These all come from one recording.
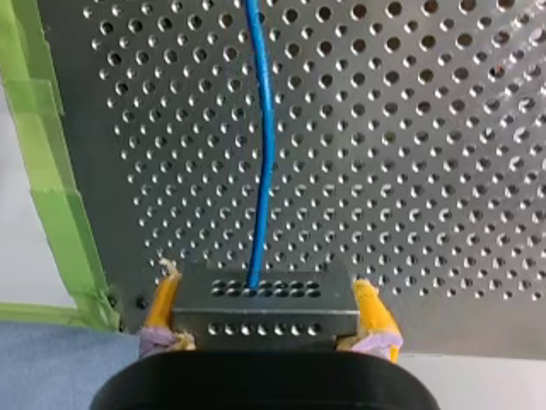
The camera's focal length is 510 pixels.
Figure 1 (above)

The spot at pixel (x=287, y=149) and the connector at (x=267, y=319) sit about 25.7 centimeters from each other.
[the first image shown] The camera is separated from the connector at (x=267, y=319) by 11.0 centimeters.
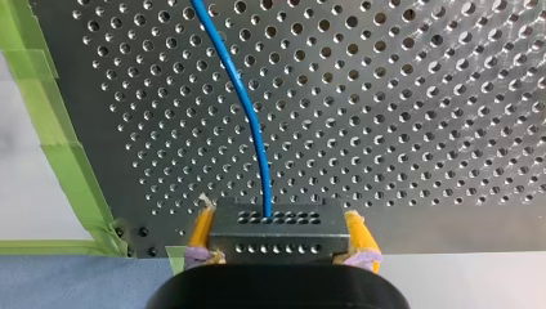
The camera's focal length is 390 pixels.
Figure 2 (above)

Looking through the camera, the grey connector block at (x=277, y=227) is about 11.3 centimeters away.
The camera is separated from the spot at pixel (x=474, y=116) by 31.3 centimeters.
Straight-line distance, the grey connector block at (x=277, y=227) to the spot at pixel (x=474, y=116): 26.3 centimeters.
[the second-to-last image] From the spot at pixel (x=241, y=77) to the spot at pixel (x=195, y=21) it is 4.4 centimeters.
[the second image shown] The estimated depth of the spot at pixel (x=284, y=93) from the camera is 32.1 centimeters.
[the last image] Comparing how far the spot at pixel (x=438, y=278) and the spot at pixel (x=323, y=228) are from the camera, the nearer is the spot at pixel (x=323, y=228).
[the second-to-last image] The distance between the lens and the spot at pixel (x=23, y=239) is 44.6 centimeters.
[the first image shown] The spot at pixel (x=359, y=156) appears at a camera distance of 35.3 centimeters.
